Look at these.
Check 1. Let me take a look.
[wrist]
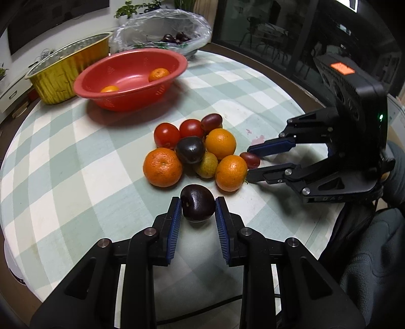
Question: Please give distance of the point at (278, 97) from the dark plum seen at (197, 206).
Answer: about 32.6 centimeters

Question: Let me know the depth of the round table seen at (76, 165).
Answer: about 15.6 centimeters

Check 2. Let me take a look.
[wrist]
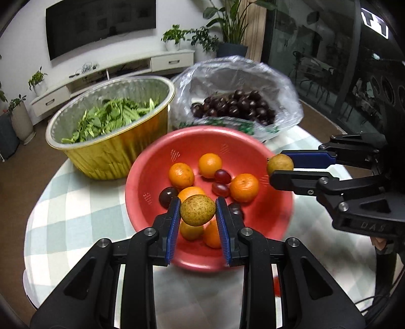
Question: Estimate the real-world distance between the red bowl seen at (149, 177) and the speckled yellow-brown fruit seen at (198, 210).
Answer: about 10.5 centimeters

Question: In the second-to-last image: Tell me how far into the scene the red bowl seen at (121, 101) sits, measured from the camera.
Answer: about 17.7 centimeters

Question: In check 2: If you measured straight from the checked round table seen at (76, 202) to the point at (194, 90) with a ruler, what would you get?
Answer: about 31.1 centimeters

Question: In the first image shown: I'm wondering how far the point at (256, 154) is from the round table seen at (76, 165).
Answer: about 23.1 centimeters

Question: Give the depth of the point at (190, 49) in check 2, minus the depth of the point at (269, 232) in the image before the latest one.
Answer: 143.6 centimeters

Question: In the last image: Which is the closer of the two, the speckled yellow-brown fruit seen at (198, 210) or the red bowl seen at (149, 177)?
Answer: the speckled yellow-brown fruit

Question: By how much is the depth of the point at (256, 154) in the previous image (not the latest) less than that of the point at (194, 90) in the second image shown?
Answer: 12.0 centimeters

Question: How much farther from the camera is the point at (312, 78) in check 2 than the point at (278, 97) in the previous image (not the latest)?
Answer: 130.4 centimeters

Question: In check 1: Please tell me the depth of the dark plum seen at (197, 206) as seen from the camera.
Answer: about 11.2 centimeters

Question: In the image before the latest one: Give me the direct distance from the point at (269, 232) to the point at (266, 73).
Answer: about 203.8 centimeters

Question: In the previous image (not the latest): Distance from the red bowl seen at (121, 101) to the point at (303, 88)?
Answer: about 224.2 centimeters

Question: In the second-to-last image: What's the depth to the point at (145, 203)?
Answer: about 14.6 centimeters

